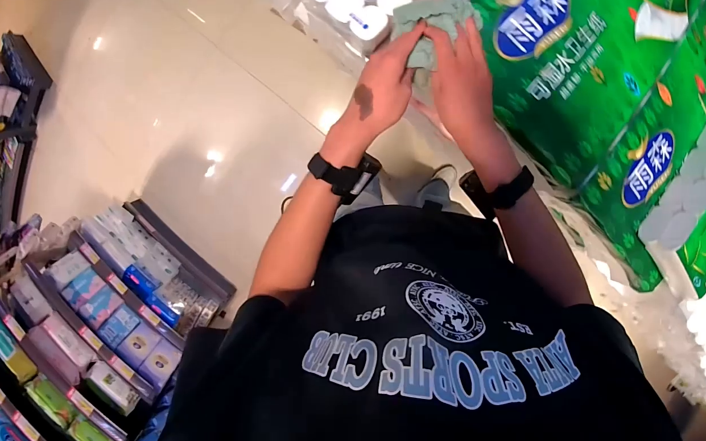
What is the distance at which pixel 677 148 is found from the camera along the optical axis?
412 millimetres

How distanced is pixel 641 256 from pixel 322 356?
0.579 meters

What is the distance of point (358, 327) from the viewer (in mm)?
305

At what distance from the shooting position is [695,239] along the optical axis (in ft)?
1.113

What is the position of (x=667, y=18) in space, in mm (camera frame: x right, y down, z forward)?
(543, -365, 349)

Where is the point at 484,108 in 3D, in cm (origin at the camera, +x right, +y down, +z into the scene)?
(15.7, -13.6, 38.7)

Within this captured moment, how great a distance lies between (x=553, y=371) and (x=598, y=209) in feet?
1.131

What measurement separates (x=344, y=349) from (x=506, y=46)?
417 millimetres

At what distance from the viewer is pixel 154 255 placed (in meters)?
1.535

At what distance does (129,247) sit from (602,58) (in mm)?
1838

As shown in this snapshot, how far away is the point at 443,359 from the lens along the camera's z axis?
235mm

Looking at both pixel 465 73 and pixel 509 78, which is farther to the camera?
pixel 509 78

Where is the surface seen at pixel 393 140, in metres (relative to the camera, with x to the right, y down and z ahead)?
(0.171, -0.342, 1.465)

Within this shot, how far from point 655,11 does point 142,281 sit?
1.930m

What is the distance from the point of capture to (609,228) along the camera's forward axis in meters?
0.464

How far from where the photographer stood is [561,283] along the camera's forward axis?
0.350 m

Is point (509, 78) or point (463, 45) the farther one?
point (509, 78)

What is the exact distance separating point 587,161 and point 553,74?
142 mm

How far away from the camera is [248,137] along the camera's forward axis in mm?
1723

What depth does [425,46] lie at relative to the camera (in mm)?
371
